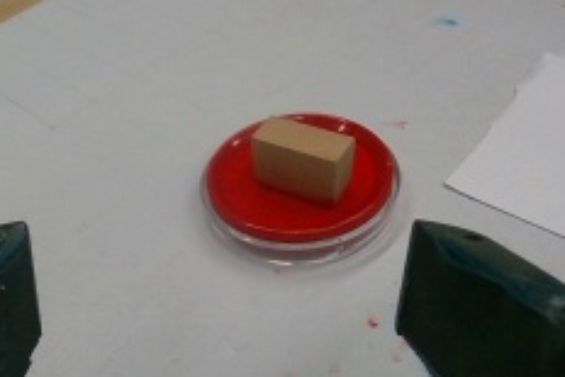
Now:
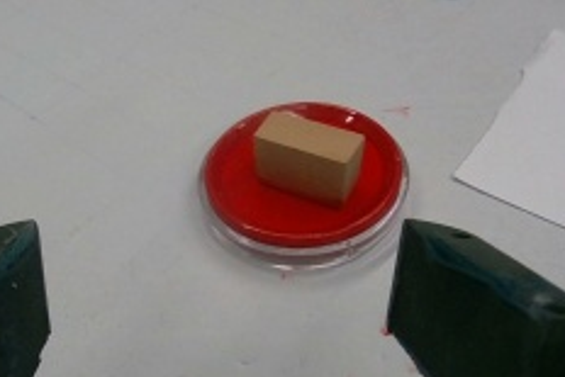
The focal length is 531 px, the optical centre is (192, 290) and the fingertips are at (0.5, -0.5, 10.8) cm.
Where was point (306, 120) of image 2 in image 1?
[301, 125]
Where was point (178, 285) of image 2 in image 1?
[178, 278]
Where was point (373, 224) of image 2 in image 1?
[365, 222]
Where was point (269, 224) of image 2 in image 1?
[264, 222]
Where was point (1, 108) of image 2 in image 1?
[22, 118]
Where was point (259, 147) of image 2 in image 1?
[255, 148]
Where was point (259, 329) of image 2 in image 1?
[252, 319]
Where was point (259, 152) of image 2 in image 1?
[256, 153]
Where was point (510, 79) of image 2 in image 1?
[503, 97]
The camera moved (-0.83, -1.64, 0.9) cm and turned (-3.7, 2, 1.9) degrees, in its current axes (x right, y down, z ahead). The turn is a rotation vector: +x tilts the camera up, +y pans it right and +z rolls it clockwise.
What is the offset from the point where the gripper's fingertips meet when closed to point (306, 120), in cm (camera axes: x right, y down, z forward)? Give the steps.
In image 1: (301, 125)
Lens distortion: small
With the camera's turn undone = (301, 125) rotated by (3.7, -2, -1.9) degrees = (278, 84)
Parallax in y = 84 - 120 = -36 px
Pixels from centre = 84 - 290 = -206 px
Depth = (focal length × move down - pixels from centre × move ahead) / parallax = (531 × (-1.64) - (-206) × 0.9) / (-36) = (-870.84 - (-185.4)) / (-36) = -685.44 / (-36) = 19.0 cm
Right of the camera = (x - centre x) × depth / focal length = (306 - 192) × 19.0 / 531 = 4.1 cm
Down from the camera = (y - centre y) × depth / focal length = (120 - 290) × 19.0 / 531 = -6.1 cm
From the fingertips = (right, down, depth) - fingertips = (4.1, -6.1, 19.0) - (0.5, -0.5, 10.8) = (3.6, -5.6, 8.2) cm
If I closed now, would that point be between the fingertips? no
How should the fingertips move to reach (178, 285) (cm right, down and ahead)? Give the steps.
In image 1: (178, 278)
Lens distortion: small
With the camera's turn undone = (178, 278) rotated by (3.7, -2, -1.9) degrees = (158, 244)
Parallax in y = 244 - 285 = -41 px
Pixels from centre = 244 - 290 = -46 px
Depth = (focal length × move down - pixels from centre × move ahead) / parallax = (531 × (-1.64) - (-46) × 0.9) / (-41) = (-870.84 - (-41.4)) / (-41) = -829.44 / (-41) = 20.2 cm
Right of the camera = (x - centre x) × depth / focal length = (178 - 192) × 20.2 / 531 = -0.5 cm
Down from the camera = (y - centre y) × depth / focal length = (285 - 290) × 20.2 / 531 = -0.2 cm
From the fingertips = (right, down, depth) - fingertips = (-0.5, -0.2, 20.2) - (0.5, -0.5, 10.8) = (-1.0, 0.3, 9.4) cm
If I closed now, would that point be between the fingertips? no
